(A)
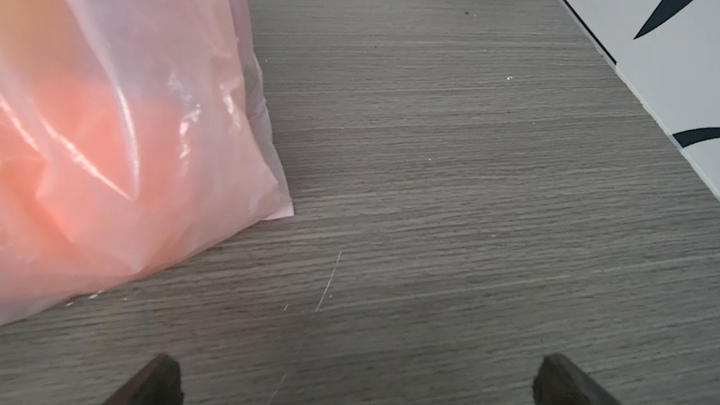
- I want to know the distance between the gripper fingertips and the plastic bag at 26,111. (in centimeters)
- Around 10 centimeters.
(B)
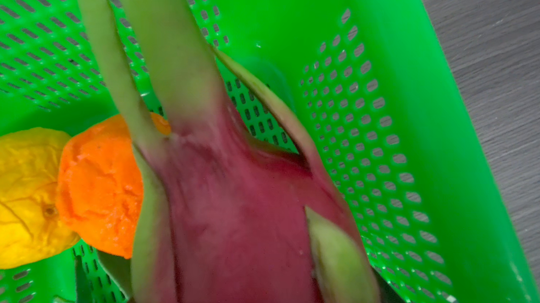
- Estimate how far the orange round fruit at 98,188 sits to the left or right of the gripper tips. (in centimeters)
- Left 8 centimeters.
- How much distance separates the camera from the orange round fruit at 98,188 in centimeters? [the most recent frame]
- Around 12 centimeters.
